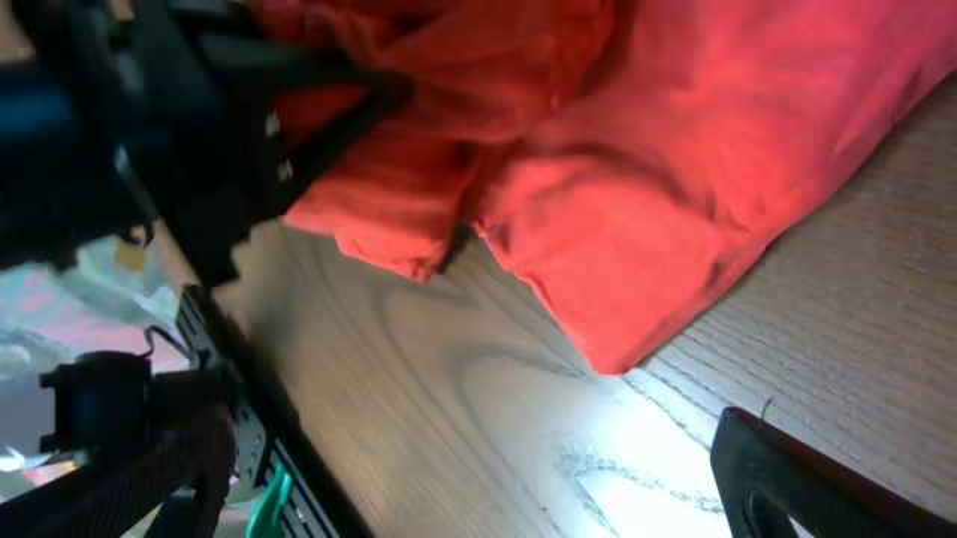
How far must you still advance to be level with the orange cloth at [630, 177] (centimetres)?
Looks like 14.2 centimetres.

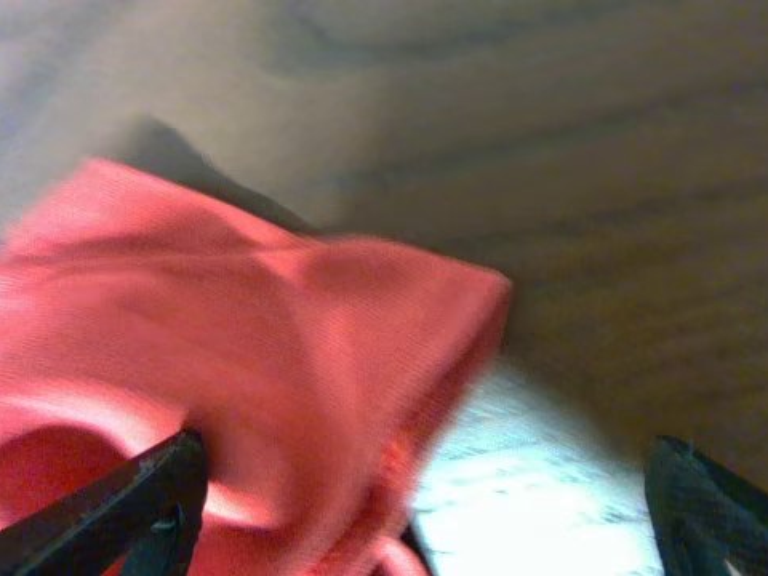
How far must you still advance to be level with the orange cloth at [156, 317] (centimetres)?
Looks like 2.2 centimetres.

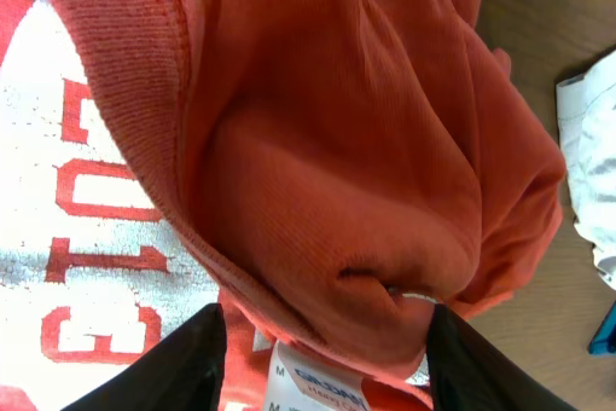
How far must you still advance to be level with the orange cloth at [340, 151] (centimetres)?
Looks like 1.6 centimetres.

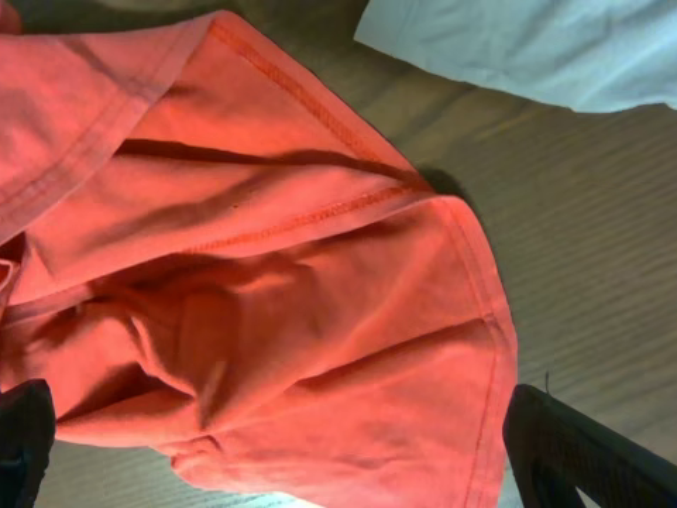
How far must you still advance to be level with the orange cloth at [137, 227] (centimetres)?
Looks like 11.5 centimetres.

